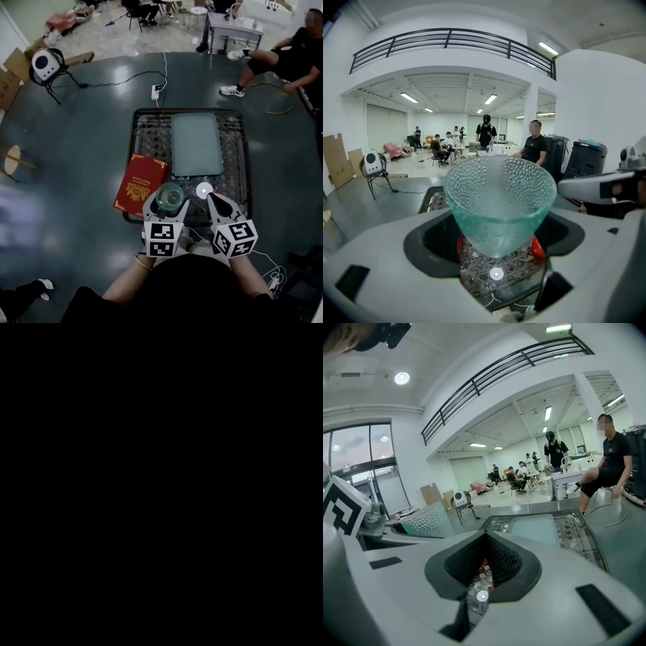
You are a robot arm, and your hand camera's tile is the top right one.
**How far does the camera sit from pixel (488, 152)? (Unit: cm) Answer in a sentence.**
That's 238 cm.

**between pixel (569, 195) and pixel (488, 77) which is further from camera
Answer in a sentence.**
My answer is pixel (488, 77).

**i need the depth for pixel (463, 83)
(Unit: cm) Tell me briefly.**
Roughly 259 cm.

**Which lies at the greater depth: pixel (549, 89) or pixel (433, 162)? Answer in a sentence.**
That's pixel (433, 162).

